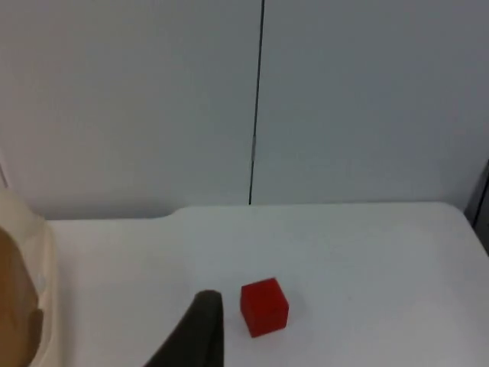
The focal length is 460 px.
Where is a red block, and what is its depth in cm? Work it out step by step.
Pixel: (263, 302)
Edge pixels: (256, 282), (272, 331)
Apparent size = sqrt((272 - 256)^2 + (331 - 282)^2) = 52 px
Actual size ≈ 6.6 cm
Distance from the camera = focal length * actual size / apparent size = 460 * 6.6 / 52 = 58.4 cm
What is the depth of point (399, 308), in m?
0.664
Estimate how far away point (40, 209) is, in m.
0.794
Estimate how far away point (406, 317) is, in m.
0.653
